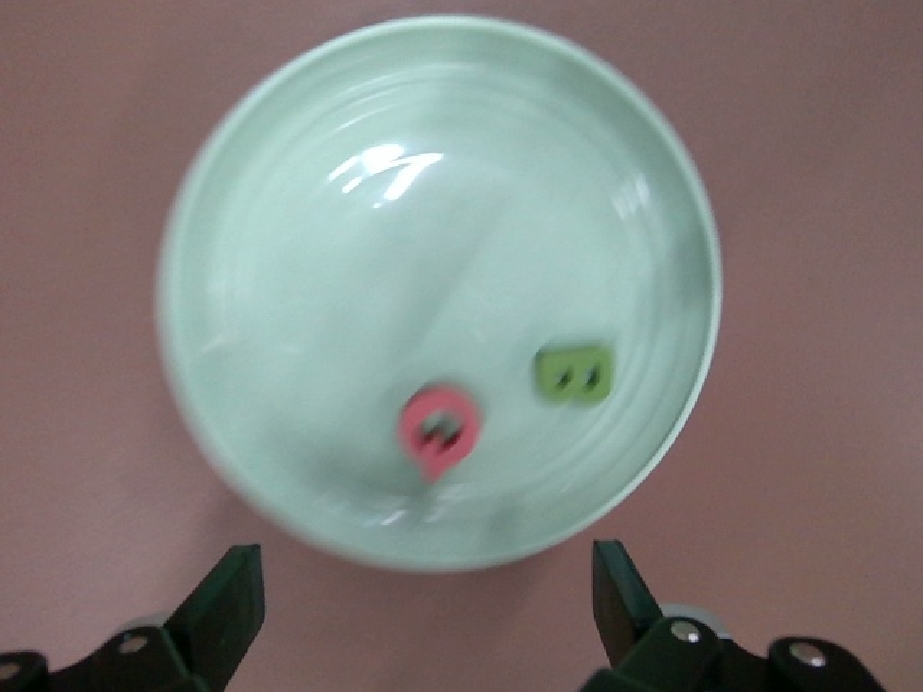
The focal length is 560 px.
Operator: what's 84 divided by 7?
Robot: 12
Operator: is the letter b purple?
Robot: no, it's green
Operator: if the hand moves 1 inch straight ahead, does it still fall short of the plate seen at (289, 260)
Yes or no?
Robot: yes
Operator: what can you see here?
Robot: a pale green plate with a pink ring-shaped piece and a green b-shaped piece on it, on a pinkish surface, plus two black gripper fingers.
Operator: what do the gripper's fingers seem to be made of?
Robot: black plastic or metal, with metal screws
